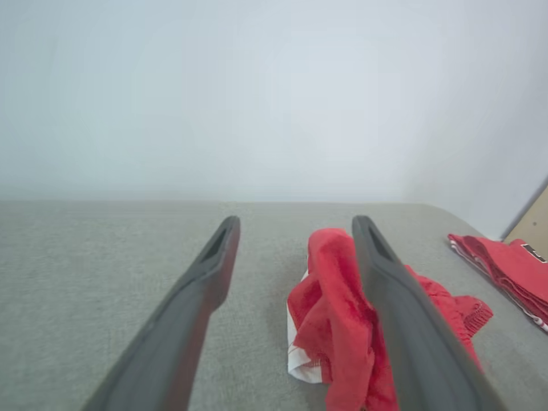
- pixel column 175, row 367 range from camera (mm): 60
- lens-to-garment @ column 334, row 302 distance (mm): 162
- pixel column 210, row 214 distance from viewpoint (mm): 315
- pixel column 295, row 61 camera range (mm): 462
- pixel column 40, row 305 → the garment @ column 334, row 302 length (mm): 189
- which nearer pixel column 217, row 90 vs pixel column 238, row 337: pixel column 238, row 337
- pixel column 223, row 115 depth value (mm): 470
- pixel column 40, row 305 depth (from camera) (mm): 178
